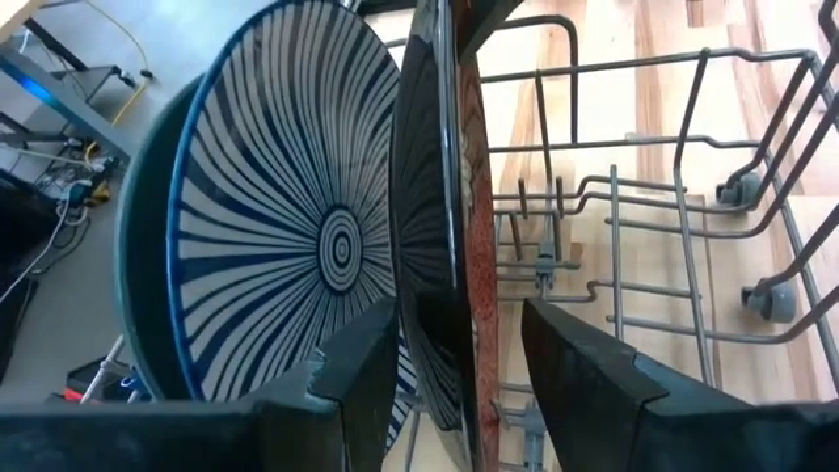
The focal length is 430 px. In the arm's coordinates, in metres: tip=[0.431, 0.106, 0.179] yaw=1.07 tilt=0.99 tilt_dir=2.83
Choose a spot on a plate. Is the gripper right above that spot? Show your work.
Plate: pixel (278, 236)
Going straight down, the gripper lands at: (462, 314)
Gap right in the image ~ -0.071 m
Gap up in the image ~ 0.046 m
Image right, in the arm's axes = (cos(yaw), sin(yaw)) = (cos(1.07), sin(1.07)) = (0.480, 0.877)
Image up, in the arm's axes = (-sin(yaw), cos(yaw)) = (-0.877, 0.480)
Move = gap right * image right + gap up * image up = -0.071 * (0.480, 0.877) + 0.046 * (-0.877, 0.480) = (-0.074, -0.040) m
New position = tip + move = (0.431, 0.106) + (-0.074, -0.040) = (0.357, 0.066) m
Distance to move = sqrt((-0.074)**2 + (-0.040)**2) = 0.084 m
Lined up (within 0.02 m)? 0.084 >= 0.02, so no
